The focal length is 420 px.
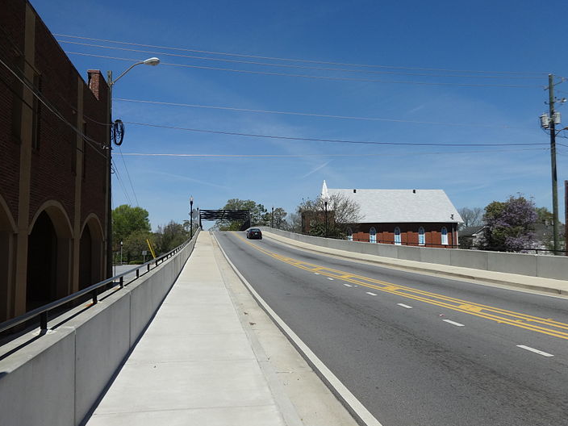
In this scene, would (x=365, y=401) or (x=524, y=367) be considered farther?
(x=524, y=367)

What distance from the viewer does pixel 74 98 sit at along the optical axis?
17.1 m

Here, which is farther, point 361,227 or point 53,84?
point 361,227

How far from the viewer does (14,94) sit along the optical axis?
37.7 feet

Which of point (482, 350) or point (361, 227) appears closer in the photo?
point (482, 350)

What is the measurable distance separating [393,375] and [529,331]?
4.13 metres

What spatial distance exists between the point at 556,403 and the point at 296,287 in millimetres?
11377

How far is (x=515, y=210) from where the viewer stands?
5384 centimetres

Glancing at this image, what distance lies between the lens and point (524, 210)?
53421mm

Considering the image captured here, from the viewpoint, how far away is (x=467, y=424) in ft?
14.8

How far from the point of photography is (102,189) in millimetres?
22729

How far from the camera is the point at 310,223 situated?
219 feet

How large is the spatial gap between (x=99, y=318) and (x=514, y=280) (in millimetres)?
15198

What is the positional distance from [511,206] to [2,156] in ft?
188

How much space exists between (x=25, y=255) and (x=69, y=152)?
565 centimetres

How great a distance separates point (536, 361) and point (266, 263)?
21291mm

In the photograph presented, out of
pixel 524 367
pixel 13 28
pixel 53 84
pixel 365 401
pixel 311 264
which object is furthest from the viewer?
pixel 311 264

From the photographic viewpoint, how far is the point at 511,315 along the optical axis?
1010 centimetres

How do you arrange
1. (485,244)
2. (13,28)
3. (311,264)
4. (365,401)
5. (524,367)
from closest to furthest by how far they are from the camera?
(365,401) → (524,367) → (13,28) → (311,264) → (485,244)

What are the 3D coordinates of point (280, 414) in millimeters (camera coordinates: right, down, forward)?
(-39, 2298, 4749)

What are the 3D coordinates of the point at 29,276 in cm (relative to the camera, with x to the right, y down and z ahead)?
(-1083, 270, 1792)

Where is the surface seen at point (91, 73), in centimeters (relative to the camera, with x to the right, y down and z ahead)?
(-998, -727, 2188)

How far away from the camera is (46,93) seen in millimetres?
13695
